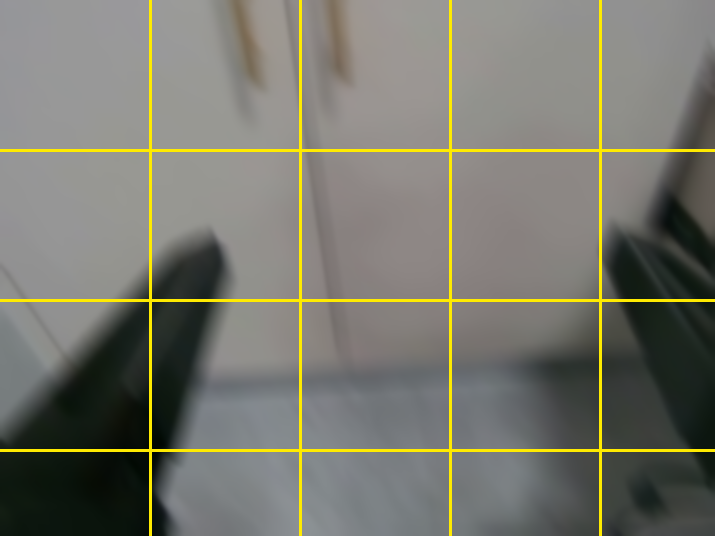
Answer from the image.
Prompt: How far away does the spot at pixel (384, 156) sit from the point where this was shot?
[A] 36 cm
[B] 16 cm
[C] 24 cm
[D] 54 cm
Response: [D] 54 cm

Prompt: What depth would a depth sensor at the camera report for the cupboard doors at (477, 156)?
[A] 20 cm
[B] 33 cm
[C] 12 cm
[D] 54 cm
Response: [D] 54 cm

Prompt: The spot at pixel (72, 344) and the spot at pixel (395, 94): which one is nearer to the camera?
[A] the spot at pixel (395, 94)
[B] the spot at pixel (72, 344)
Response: [A] the spot at pixel (395, 94)

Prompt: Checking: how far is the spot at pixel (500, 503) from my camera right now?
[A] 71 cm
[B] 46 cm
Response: [A] 71 cm

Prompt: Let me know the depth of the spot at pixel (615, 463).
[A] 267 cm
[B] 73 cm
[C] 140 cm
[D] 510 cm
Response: [B] 73 cm

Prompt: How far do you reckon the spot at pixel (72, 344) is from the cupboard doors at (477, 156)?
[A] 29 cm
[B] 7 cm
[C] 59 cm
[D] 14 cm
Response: [C] 59 cm

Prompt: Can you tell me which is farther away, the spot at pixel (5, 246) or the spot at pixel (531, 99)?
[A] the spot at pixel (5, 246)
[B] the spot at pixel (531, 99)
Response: [A] the spot at pixel (5, 246)

